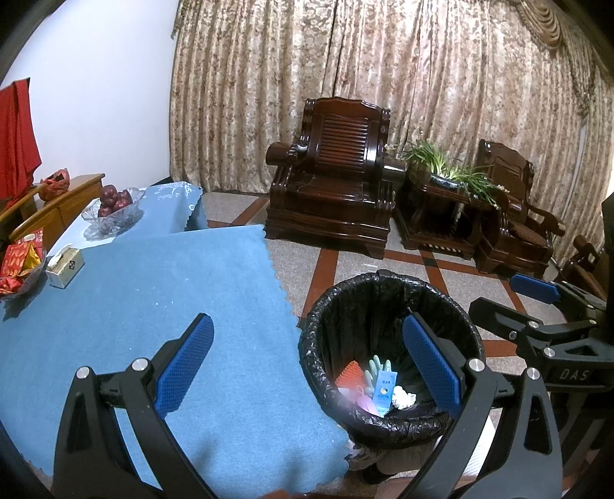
What is the depth value of point (497, 242)?
[a] 4 ft
[b] 15 ft
[c] 8 ft
Answer:
a
Could you work out the distance between point (256, 119) and point (497, 242)?
[a] 8 ft
[b] 3 ft
[c] 5 ft
Answer:
a
From where the camera is, is point (189, 364) the more distant one compared to point (227, 301)?
[a] No
[b] Yes
Answer:
a
Give me the range from the camera to point (129, 111).
[a] 1 ft
[b] 5 ft
[c] 3 ft
[d] 2 ft
Answer:
b
whats closer to the camera point (352, 373) or point (363, 270)
[a] point (352, 373)
[b] point (363, 270)
Answer:
a
Tell me the distance from the viewpoint to point (256, 119).
[a] 6 ft
[b] 3 ft
Answer:
a
